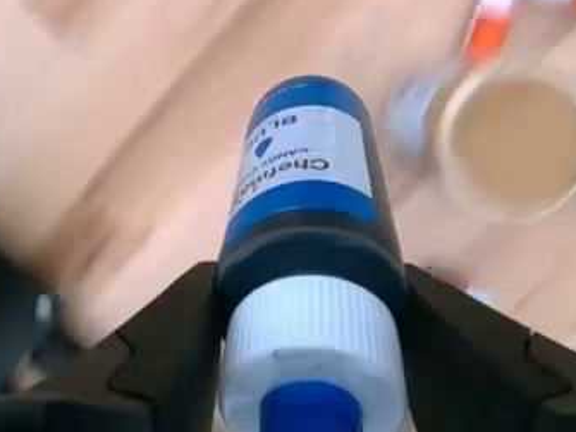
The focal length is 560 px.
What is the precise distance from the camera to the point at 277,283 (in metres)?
0.09

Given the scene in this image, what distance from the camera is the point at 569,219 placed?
33.2 centimetres

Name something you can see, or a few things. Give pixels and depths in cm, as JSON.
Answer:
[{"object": "small blue bottle", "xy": [308, 191], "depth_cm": 9.9}]

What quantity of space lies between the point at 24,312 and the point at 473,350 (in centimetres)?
29.3

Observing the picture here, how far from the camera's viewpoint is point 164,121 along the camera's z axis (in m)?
0.31

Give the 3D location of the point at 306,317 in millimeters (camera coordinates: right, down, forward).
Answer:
(3, 14, 80)

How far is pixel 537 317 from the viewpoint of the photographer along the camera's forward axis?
1.140ft

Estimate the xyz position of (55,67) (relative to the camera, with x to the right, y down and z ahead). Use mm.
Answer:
(-129, -82, 298)

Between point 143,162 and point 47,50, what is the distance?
3.16 inches

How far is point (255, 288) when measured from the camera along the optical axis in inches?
3.55

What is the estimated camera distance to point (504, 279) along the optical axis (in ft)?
1.12

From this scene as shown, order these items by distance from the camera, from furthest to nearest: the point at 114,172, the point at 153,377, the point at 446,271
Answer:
the point at 446,271 > the point at 114,172 > the point at 153,377

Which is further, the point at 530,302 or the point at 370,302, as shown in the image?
the point at 530,302

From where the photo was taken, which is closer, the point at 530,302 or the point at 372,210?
the point at 372,210

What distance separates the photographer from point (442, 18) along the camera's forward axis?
0.30 metres

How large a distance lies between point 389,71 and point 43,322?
238mm

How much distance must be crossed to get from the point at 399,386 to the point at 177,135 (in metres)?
0.25

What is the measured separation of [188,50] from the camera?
0.30 m
